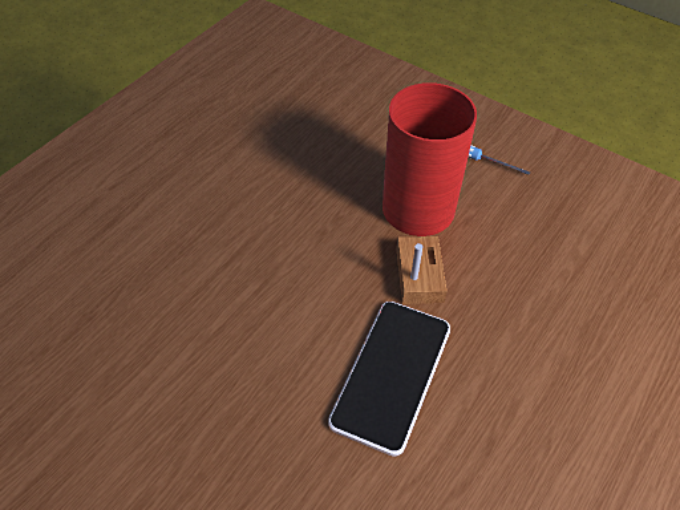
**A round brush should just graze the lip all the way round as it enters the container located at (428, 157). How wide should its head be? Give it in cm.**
8.2 cm.

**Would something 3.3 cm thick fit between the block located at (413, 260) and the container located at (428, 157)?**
Nope.

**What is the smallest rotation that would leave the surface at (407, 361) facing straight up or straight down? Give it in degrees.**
0°.

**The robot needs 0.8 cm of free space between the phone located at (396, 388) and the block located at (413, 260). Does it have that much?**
Nope.

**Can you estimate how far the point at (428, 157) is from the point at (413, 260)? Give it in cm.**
10.3 cm.

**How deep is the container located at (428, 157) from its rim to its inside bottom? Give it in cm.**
13.7 cm.

